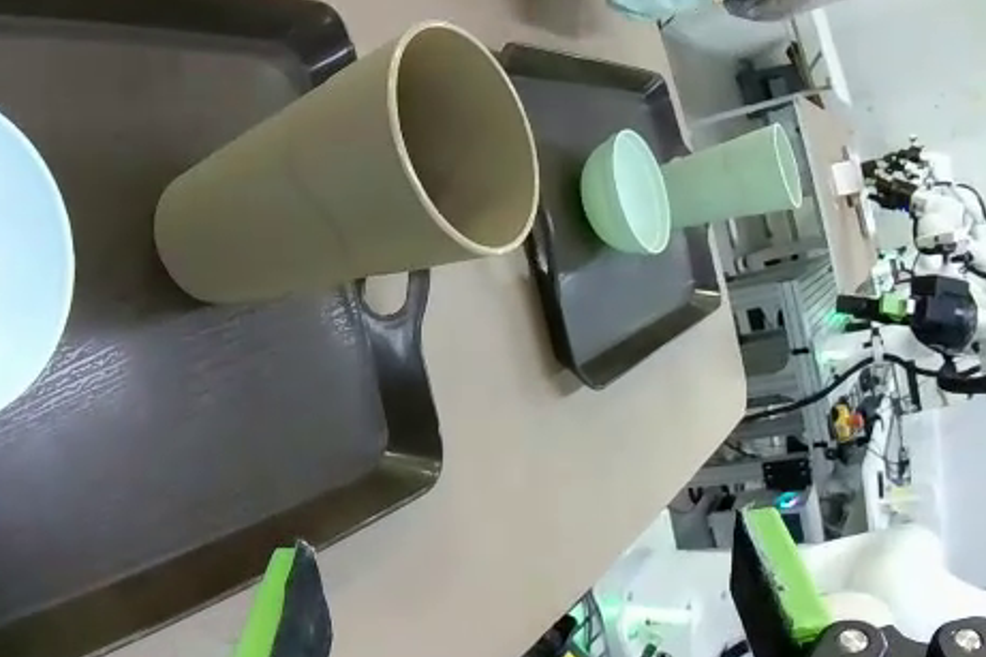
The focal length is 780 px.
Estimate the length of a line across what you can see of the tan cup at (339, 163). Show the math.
Real size ~ 7.5 cm
Opposite edges: (324, 85), (361, 274)
Size in the image = sqrt((361 - 324)**2 + (274 - 85)**2) = 193 px
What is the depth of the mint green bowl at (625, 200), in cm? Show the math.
Real size ~ 10.7 cm
Opposite edges: (610, 137), (639, 254)
Size in the image = sqrt((639 - 610)**2 + (254 - 137)**2) = 121 px
Distance = focal length * real size / size in the image = 780 * 10.7 / 121 = 69.0 cm
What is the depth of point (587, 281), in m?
0.688
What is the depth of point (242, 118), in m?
0.433
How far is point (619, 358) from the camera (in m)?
0.688
